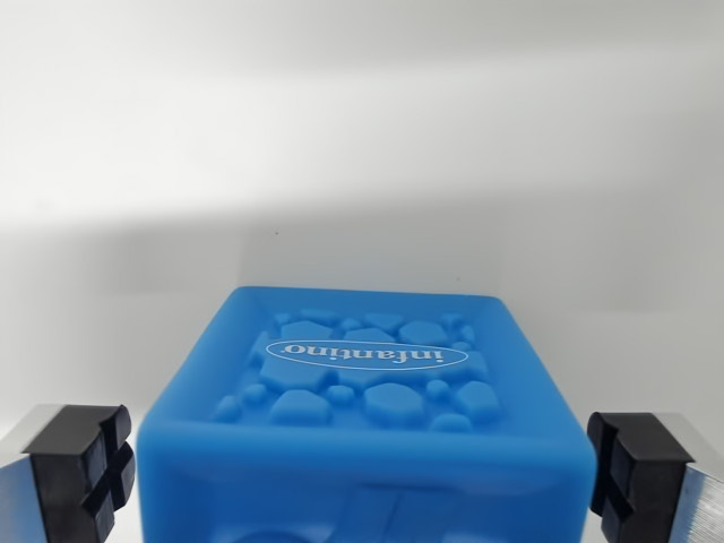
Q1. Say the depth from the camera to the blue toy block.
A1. Approx. 7.2 cm.

